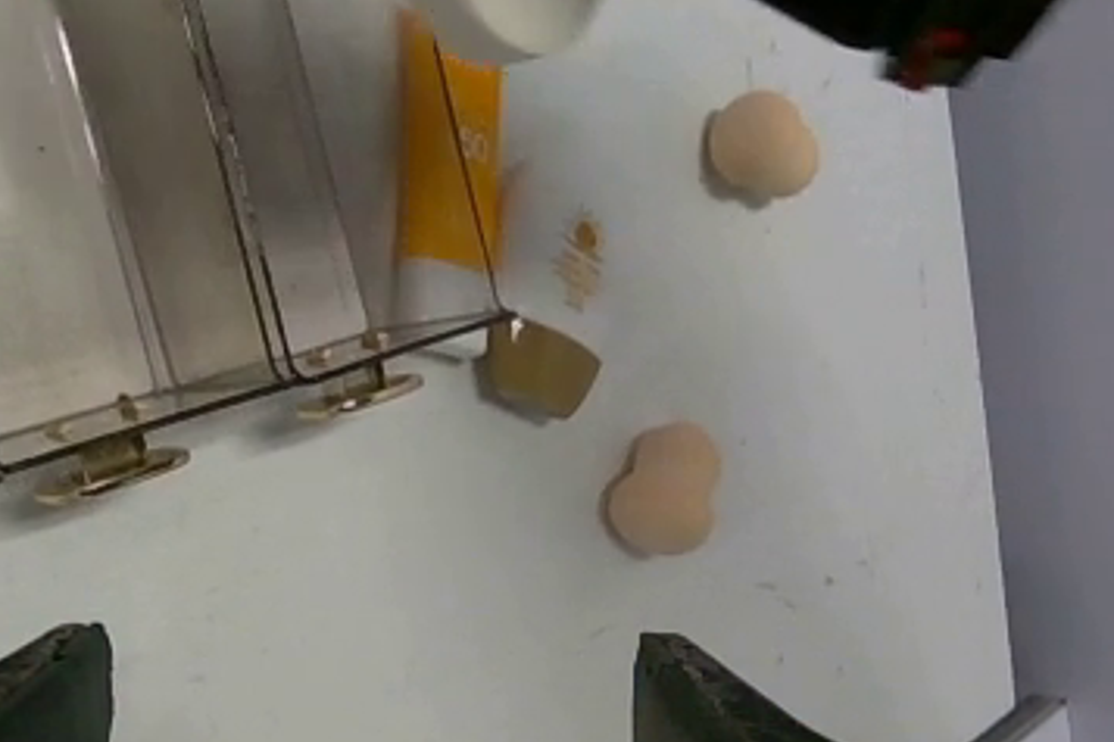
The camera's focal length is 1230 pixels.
Prompt: How far into the scene is the round pale puff at (762, 151), counting from the camera?
Response: 0.503m

Prompt: What's the grasp width for the round pale puff at (762, 151)?
Response: 0.040m

